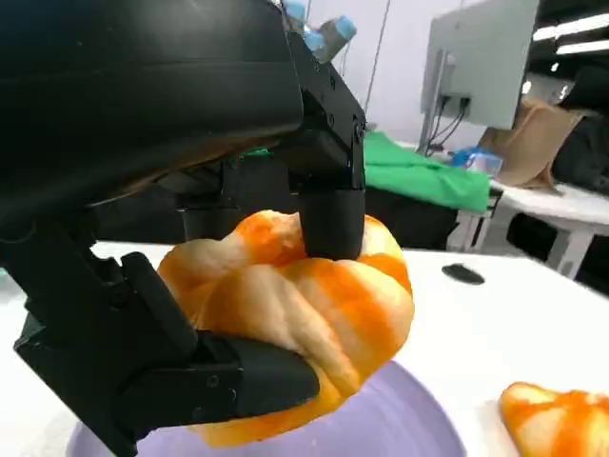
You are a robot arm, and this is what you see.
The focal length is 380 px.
Query: So which is further, the plate @ <400, 419> or the monitor @ <476, 61>?
Result: The monitor
Query: So which is further, the spot at pixel <418, 134> or the spot at pixel <421, 195>?
Result: The spot at pixel <418, 134>
Query: So which is further, the spot at pixel <458, 301> or the spot at pixel <566, 188>?
Result: The spot at pixel <566, 188>
Query: So which is further, the spot at pixel <526, 41> or the spot at pixel <246, 160>?
Result: The spot at pixel <526, 41>
Query: Give me the direct distance from the plate @ <400, 419> to the monitor @ <476, 61>. Roughly is fine.
Result: 118 cm
Query: How much distance separates the camera from the spot at pixel <550, 141>? Roughly is fine.
Result: 96 cm
Query: Estimate the distance that separates the spot at pixel <566, 188> and the spot at pixel <458, 301>. Roughly is fine.
Result: 94 cm
